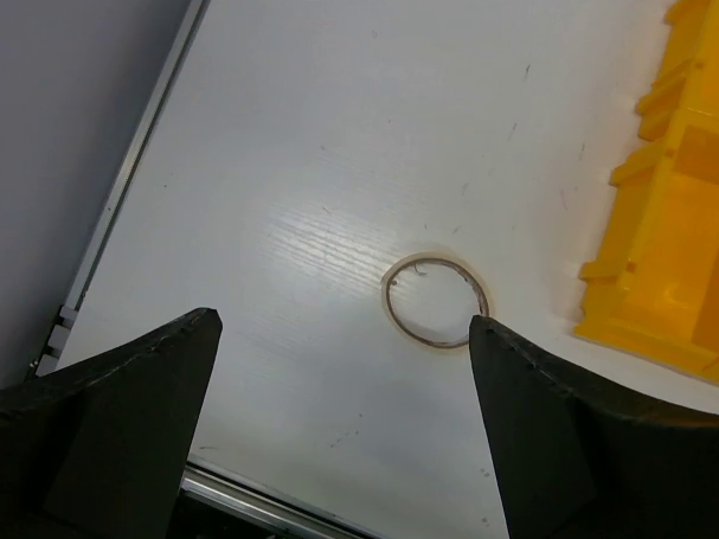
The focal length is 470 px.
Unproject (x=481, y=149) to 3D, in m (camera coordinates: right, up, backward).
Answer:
(0.109, 0.107, -0.417)

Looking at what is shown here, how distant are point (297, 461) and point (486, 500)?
0.166m

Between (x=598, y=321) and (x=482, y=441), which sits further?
(x=482, y=441)

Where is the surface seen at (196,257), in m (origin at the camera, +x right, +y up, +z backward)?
(-0.147, 0.011, -0.419)

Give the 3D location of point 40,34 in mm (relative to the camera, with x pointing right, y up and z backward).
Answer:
(-233, 172, -337)

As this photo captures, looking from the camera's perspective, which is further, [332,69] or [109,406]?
[332,69]

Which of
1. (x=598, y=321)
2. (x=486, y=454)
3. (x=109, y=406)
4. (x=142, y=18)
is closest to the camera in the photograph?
(x=109, y=406)

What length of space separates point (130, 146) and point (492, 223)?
0.340m

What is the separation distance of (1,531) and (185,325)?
0.066 metres

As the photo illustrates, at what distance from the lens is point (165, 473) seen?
11.2 cm

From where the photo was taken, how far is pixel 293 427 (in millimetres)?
407

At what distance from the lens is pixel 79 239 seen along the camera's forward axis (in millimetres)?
437

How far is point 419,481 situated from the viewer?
1.315 feet

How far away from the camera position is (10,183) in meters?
0.358

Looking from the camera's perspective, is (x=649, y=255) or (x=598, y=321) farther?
(x=649, y=255)

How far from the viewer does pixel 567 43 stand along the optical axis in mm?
421

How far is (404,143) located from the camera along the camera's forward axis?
0.419 m

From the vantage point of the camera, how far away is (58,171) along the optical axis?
400mm

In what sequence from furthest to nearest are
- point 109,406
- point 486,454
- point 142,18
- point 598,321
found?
point 142,18
point 486,454
point 598,321
point 109,406

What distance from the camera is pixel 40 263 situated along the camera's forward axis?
1.351 feet

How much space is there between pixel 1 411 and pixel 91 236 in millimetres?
430

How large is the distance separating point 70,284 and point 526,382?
46.3 cm

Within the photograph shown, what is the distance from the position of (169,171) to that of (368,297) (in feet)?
0.707
